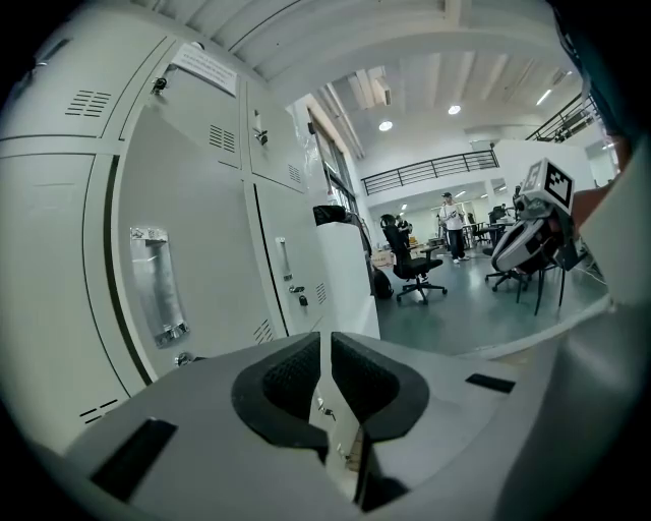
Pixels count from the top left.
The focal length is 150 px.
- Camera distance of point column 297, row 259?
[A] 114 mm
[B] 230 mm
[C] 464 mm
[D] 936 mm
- C
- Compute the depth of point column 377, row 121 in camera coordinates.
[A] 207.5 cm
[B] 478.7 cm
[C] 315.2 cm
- B
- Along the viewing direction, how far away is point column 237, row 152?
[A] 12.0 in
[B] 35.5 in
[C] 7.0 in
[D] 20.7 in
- A
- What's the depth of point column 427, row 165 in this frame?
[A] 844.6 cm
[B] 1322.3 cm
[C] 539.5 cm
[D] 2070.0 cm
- C
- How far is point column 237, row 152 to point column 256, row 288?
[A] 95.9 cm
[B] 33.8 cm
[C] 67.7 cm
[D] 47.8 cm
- B
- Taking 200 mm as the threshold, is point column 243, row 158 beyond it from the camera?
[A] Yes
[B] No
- A
